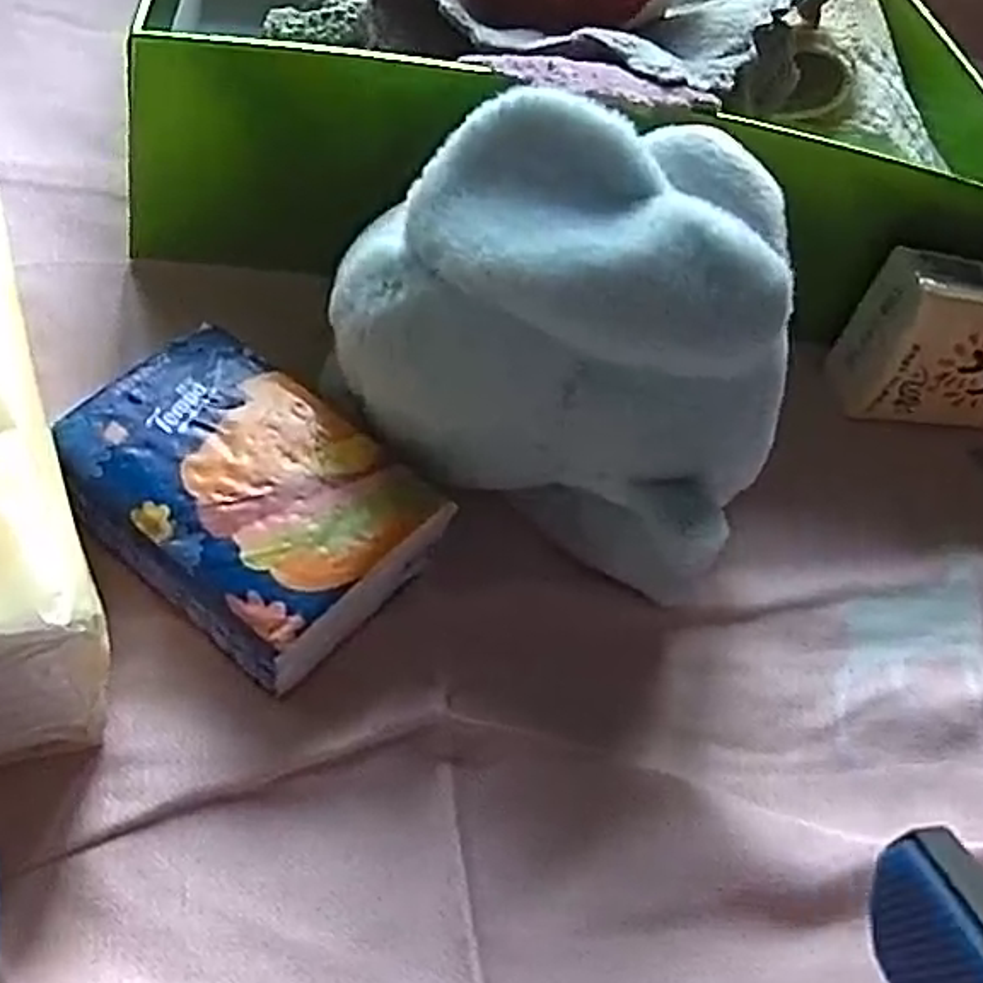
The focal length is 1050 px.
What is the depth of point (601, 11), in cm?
26.1
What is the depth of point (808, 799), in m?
0.215
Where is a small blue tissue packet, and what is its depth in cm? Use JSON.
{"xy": [248, 499], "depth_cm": 20.2}
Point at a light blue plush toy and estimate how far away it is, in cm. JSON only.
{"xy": [560, 321], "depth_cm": 18.6}
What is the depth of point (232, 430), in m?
0.212
